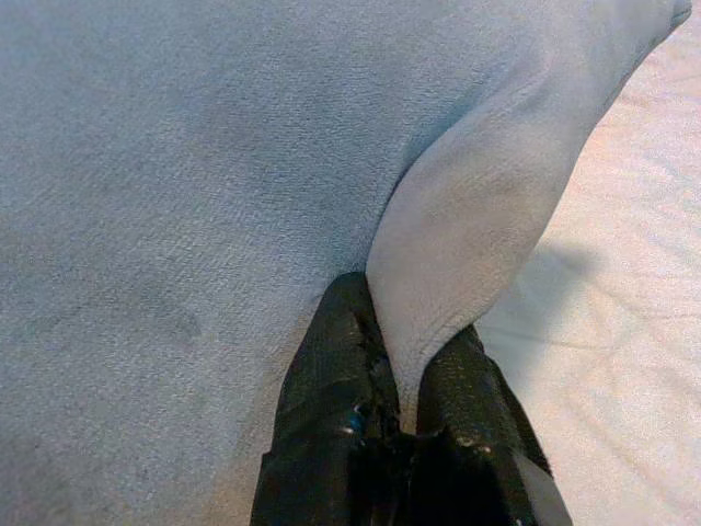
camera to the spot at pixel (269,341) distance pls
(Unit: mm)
90

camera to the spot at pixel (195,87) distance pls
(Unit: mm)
89

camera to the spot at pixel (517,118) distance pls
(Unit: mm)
95

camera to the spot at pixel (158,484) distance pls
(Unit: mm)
80

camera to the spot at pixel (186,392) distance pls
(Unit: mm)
85

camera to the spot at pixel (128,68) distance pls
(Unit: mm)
86

